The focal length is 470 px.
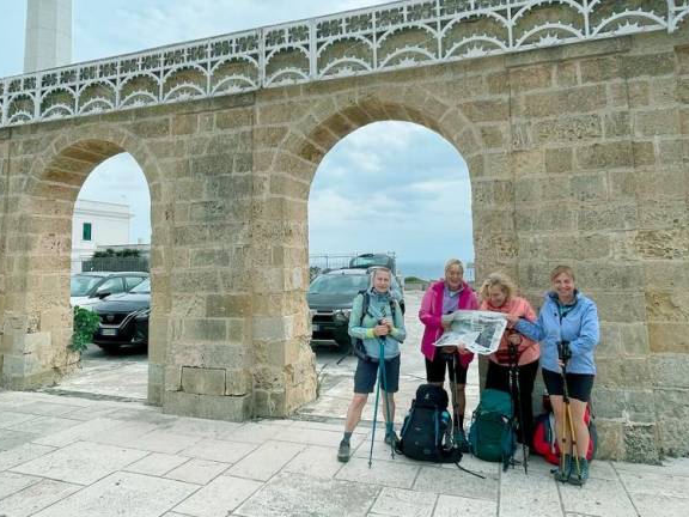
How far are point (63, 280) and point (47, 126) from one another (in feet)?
6.89

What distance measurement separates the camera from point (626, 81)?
13.0 feet

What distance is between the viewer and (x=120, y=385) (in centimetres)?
636

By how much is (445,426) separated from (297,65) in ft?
12.5

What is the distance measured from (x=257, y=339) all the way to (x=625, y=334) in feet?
11.0

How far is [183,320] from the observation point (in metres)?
5.02

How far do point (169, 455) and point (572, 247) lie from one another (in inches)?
148

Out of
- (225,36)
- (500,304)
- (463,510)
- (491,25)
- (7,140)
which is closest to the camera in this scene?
(463,510)

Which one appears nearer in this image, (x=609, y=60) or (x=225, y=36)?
(x=609, y=60)

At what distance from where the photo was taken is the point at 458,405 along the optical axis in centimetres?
396

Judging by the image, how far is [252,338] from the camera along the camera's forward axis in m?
4.88

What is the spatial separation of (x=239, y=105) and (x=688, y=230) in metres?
4.38

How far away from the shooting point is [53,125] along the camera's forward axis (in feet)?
19.5

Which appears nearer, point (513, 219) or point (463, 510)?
point (463, 510)

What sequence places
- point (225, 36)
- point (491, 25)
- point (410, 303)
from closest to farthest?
point (491, 25)
point (225, 36)
point (410, 303)

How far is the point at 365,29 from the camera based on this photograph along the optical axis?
15.3ft

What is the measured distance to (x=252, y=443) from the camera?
4096 millimetres

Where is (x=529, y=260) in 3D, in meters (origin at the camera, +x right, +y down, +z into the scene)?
(1.60, 0.02, 4.05)

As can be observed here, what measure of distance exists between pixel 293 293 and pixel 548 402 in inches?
107

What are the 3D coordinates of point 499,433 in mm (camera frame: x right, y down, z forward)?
(1176, 1331, 3551)

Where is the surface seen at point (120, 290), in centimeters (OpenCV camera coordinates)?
(-494, 70, 1037)

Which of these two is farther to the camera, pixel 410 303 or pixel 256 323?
pixel 410 303

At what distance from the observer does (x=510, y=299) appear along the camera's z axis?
363 cm
